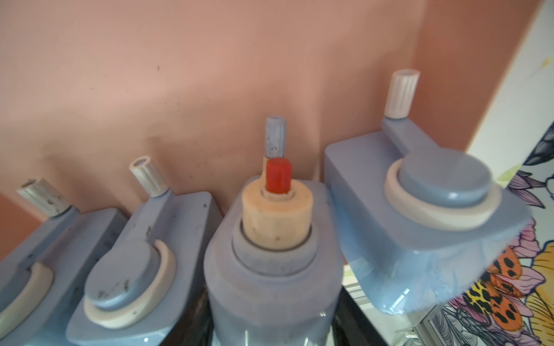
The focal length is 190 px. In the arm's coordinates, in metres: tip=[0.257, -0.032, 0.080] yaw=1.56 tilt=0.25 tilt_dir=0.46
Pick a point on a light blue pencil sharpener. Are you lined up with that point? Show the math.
Light blue pencil sharpener: pixel (145, 281)
Where the gripper would land: (263, 192)
Error right in the picture ≈ -0.055 m
Error up in the picture ≈ 0.016 m (measured in the arm's xy plane; from this camera angle, the point appears below the landing spot)
Picture right, in the arm's axes = (cos(yaw), sin(yaw)) = (cos(1.56), sin(1.56)) = (0.011, 1.000)
Picture up, in the arm's axes = (-sin(yaw), cos(yaw)) = (-1.000, 0.011)
Move = error right * picture right + error up * picture up = -0.055 * (0.011, 1.000) + 0.016 * (-1.000, 0.011) = (-0.017, -0.055) m
Target = tip + move = (0.257, -0.032) + (-0.017, -0.055) = (0.240, -0.087) m
Length of the move = sqrt((-0.017)^2 + (-0.055)^2) = 0.058 m
Lined up (within 0.02 m)? 0.058 >= 0.02, so no
